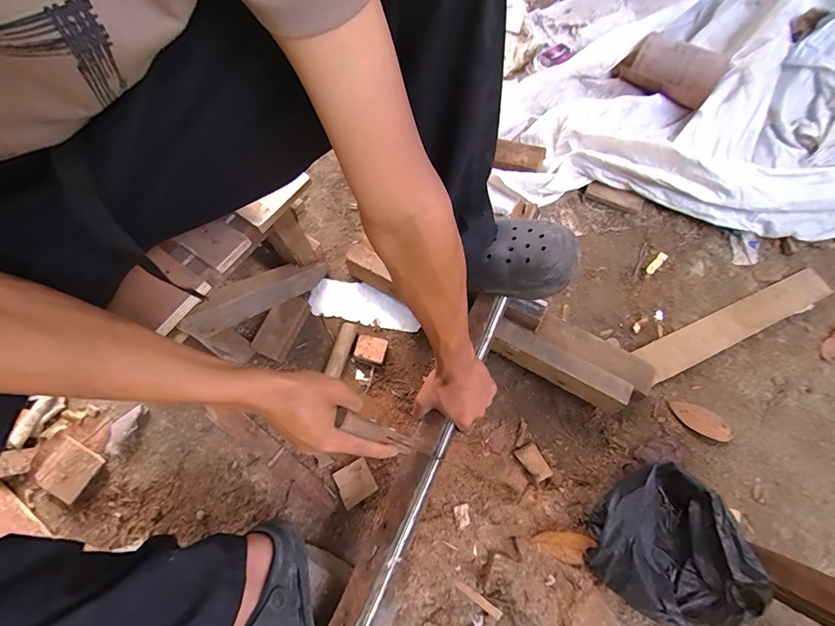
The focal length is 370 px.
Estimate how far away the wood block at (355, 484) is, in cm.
60.4
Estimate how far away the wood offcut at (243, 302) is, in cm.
60.7
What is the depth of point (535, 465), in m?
0.612
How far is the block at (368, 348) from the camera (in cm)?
68.4
